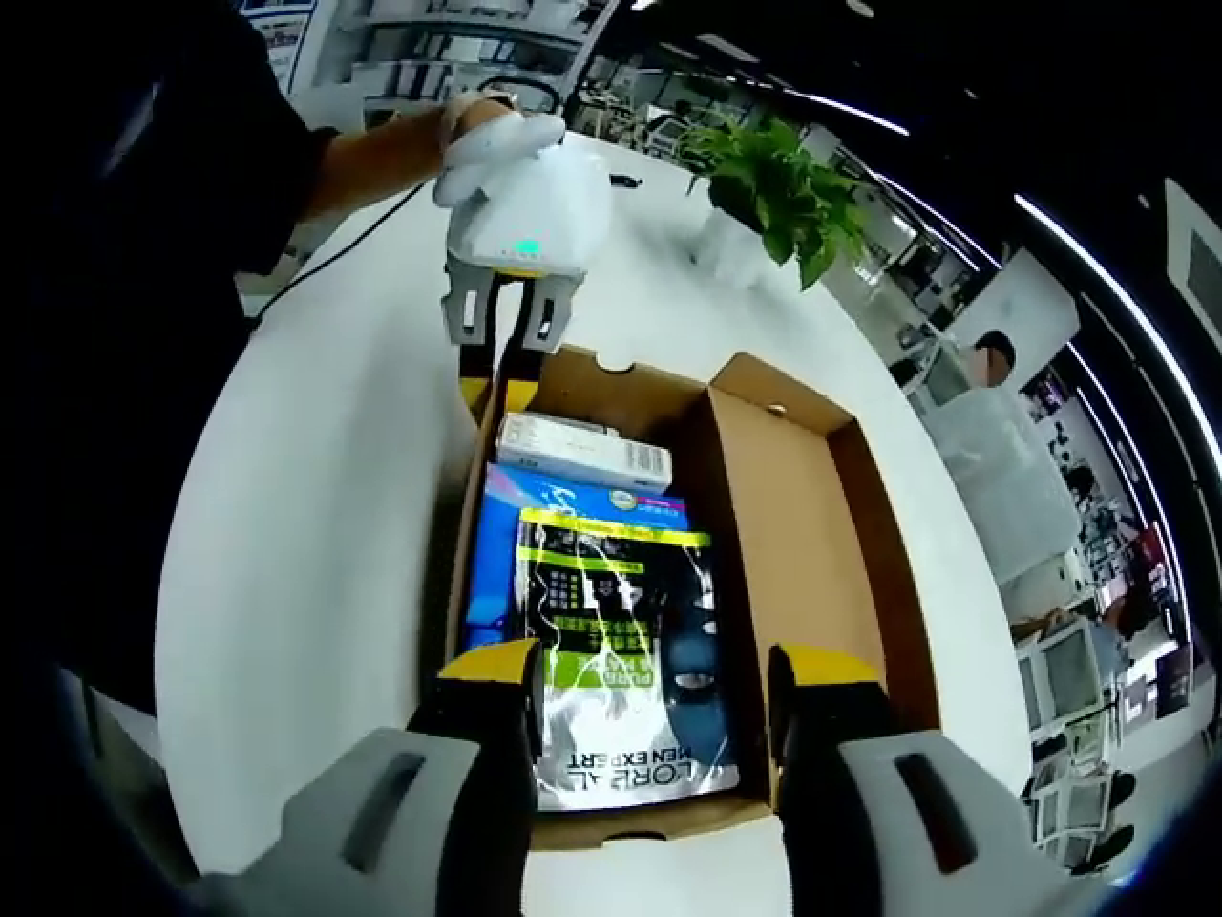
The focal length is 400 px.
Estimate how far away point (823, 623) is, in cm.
23.4
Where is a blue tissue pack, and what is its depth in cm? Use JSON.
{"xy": [510, 488], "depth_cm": 22.8}
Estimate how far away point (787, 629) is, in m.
0.21
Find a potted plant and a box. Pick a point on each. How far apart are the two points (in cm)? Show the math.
Potted plant: pixel (774, 195), depth ≈ 51.6 cm
Box: pixel (541, 444), depth ≈ 24.6 cm
Gap in the image plane ≈ 50.4 cm
Depth gap = 51.6 - 24.6 = 27.0 cm
Total distance = sqrt(gap in the image plane^2 + depth gap^2) = sqrt(50.4^2 + 27.0^2) = 57.2 cm
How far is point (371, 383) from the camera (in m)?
0.29
